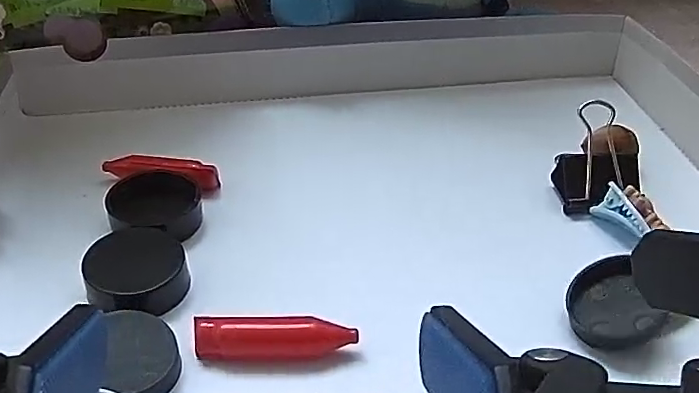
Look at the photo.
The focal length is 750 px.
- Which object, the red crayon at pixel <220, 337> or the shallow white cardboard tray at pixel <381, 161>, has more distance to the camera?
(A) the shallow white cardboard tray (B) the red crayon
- A
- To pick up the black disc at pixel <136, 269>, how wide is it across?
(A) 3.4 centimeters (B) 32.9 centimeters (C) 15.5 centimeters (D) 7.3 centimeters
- A
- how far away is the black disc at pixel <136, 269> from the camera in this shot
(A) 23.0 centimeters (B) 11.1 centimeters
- A
